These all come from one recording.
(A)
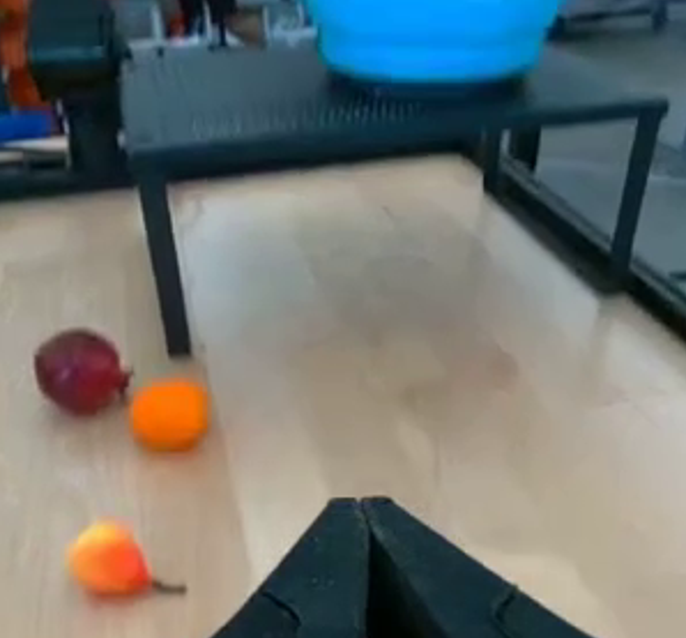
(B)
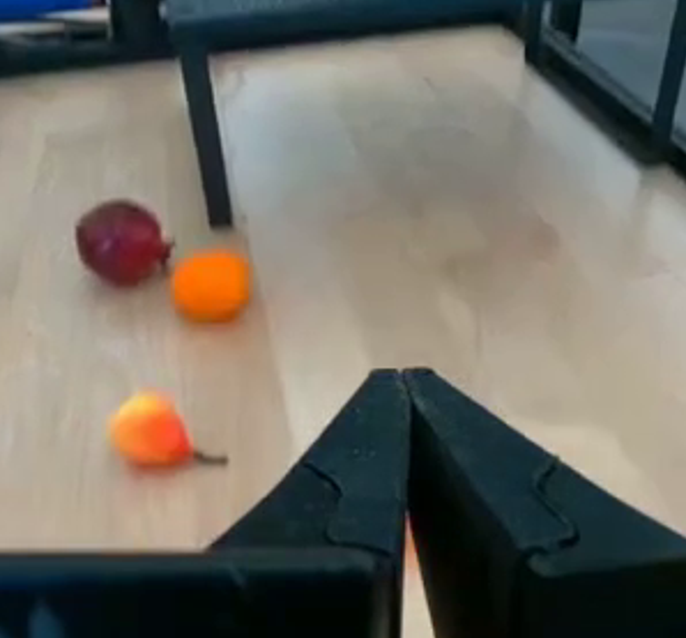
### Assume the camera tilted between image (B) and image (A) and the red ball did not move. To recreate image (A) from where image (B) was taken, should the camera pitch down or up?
up

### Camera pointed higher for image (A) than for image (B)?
yes

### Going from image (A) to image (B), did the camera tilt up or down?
down

